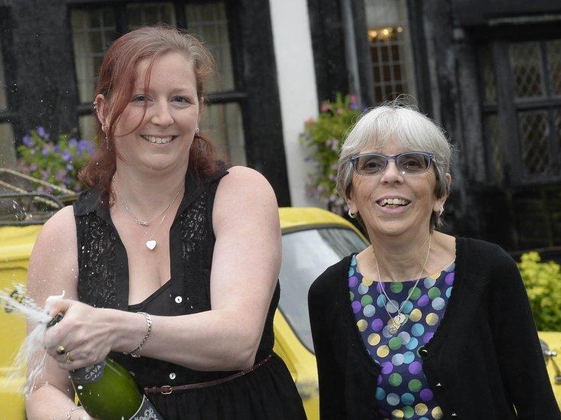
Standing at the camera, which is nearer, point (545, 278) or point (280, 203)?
point (545, 278)

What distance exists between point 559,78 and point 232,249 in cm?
829

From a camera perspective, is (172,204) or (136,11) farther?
(136,11)

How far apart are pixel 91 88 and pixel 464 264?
718cm

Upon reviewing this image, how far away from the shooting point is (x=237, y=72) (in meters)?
9.67

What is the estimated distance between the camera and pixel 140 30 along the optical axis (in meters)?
2.47

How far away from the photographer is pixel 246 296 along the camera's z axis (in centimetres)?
229

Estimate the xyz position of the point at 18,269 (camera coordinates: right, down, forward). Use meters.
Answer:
(-1.07, 0.24, 3.99)

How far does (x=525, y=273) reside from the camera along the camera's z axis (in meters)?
6.75

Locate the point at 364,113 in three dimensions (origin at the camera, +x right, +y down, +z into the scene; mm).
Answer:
(252, -290, 2927)

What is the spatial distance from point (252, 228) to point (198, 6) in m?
7.54

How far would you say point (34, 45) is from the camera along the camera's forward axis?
30.5 feet

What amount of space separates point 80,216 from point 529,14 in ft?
25.8

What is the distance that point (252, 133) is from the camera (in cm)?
954

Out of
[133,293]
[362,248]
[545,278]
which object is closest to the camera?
[133,293]

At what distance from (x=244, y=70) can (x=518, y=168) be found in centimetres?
292

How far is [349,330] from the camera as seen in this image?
2.71 metres

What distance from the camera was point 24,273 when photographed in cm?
396

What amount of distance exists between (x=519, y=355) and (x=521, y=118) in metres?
7.64

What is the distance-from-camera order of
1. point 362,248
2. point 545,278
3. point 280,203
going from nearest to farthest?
point 362,248
point 545,278
point 280,203

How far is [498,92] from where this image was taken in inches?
385

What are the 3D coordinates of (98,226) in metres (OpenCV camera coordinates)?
(-0.48, 0.04, 2.56)
